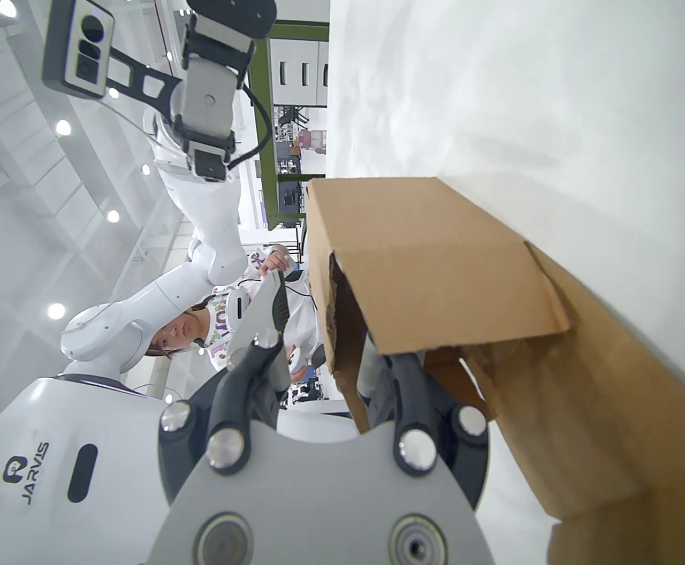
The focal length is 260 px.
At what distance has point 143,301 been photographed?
1.625ft

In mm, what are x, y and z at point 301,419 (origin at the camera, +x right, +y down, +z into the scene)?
(-69, 290, 482)

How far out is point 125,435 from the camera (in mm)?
348

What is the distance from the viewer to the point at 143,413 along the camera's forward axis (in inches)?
15.10

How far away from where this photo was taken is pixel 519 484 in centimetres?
10.1

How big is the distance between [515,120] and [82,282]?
5681 millimetres

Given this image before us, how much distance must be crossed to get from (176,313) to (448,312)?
2.021ft

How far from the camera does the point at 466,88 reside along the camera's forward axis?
115 millimetres

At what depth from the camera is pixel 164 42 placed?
16.783ft

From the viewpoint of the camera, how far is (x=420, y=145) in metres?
0.165

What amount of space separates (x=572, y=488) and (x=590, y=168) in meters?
0.106

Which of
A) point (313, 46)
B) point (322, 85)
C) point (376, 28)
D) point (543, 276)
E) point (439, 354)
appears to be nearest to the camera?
point (543, 276)

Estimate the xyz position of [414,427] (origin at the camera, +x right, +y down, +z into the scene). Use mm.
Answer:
(19, 39, 61)

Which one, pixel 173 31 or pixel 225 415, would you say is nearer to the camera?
pixel 225 415

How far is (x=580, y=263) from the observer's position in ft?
0.242

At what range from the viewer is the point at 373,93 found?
0.239 meters

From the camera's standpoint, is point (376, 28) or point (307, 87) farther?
point (307, 87)

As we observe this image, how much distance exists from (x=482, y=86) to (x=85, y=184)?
5885 mm

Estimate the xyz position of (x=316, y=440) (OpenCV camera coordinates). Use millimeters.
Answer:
(-38, 314, 456)

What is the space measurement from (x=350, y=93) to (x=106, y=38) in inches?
9.68

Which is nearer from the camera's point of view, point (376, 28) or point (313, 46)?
point (376, 28)

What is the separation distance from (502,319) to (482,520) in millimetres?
136

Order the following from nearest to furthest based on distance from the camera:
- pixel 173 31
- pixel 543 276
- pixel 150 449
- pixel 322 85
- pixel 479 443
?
pixel 479 443
pixel 543 276
pixel 150 449
pixel 322 85
pixel 173 31
